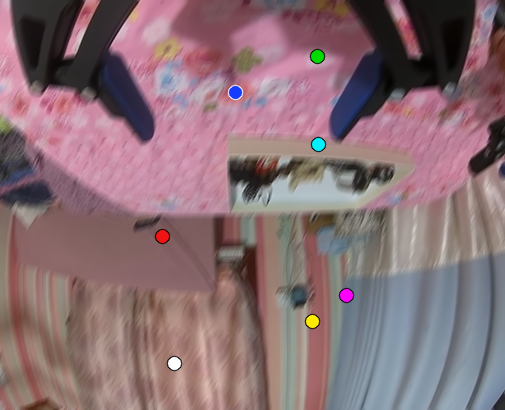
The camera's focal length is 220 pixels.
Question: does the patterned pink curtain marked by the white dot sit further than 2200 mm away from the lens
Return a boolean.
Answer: False

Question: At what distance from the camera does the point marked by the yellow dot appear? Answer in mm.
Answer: 1135 mm

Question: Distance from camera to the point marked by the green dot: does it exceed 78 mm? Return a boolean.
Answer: True

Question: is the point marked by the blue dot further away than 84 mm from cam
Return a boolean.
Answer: True

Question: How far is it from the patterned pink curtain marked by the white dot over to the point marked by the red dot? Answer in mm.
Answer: 776 mm

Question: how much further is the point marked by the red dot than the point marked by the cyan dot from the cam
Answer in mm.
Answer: 839 mm

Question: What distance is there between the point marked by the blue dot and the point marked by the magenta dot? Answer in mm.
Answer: 1326 mm

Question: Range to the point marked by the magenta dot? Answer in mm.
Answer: 1169 mm

